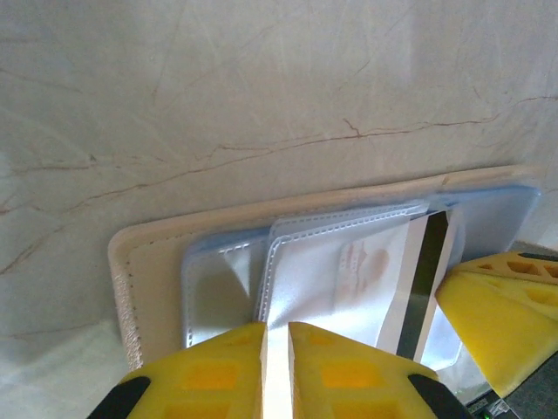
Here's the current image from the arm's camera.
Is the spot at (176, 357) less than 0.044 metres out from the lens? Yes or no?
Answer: no
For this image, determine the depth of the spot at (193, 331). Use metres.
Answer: 0.089 metres
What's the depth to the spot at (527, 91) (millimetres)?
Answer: 115 millimetres
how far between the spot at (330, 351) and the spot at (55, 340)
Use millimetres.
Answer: 60 millimetres
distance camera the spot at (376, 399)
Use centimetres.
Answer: 5.7 centimetres
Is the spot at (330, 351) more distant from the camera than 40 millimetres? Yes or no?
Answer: yes
